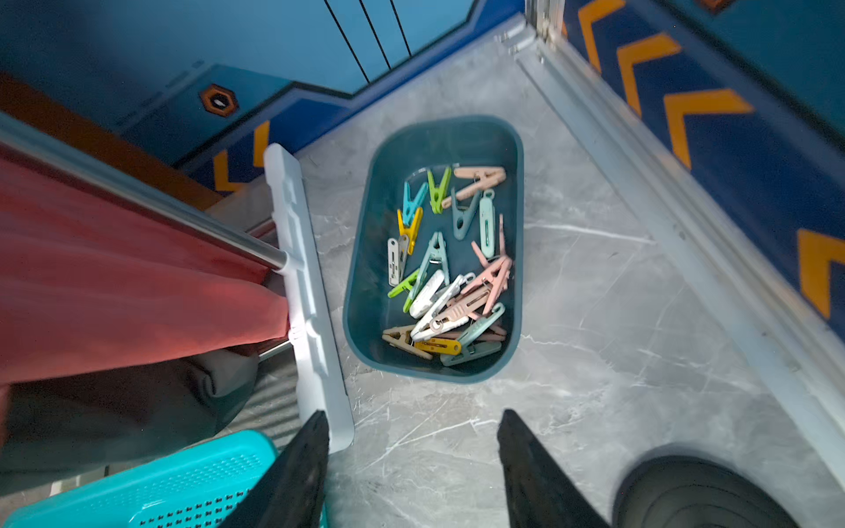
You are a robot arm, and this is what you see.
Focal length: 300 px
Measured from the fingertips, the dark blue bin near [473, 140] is 30.0 cm away.
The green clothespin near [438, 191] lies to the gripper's right.
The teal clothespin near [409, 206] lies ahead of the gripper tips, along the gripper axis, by 28.8 cm.
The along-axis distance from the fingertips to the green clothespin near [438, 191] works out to 28.9 cm.
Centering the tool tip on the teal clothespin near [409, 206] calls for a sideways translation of 0.8 cm to the left.
